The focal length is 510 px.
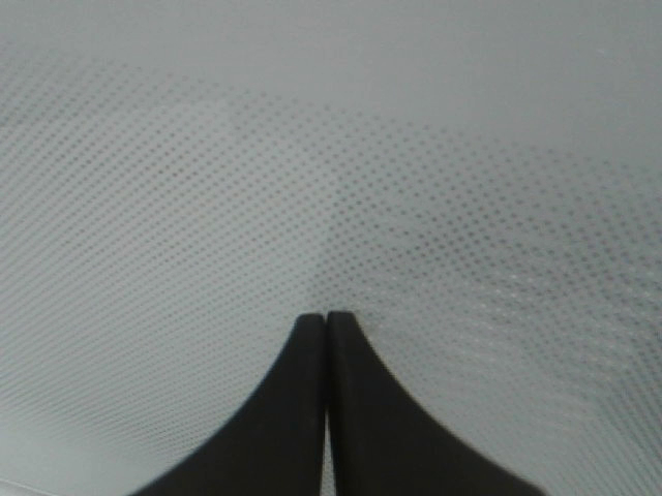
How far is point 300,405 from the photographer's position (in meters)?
0.080

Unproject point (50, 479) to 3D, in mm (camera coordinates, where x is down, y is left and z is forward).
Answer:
(116, 127, 234)

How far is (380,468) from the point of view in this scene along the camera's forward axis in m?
0.062

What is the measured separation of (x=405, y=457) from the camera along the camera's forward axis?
0.066 m

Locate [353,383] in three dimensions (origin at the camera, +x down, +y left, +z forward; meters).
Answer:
(0.027, -0.004, 0.086)

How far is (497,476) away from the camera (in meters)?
0.061

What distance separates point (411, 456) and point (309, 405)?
0.068ft

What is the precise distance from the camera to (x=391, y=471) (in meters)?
0.062

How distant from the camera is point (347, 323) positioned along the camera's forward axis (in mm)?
111

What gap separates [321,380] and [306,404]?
0.013 m

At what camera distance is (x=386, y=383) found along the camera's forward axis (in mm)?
86

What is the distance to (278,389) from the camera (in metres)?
0.086

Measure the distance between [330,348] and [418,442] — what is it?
0.109 feet

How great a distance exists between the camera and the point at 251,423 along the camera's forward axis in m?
0.076

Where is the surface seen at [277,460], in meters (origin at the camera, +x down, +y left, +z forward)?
(0.030, 0.006, 0.065)
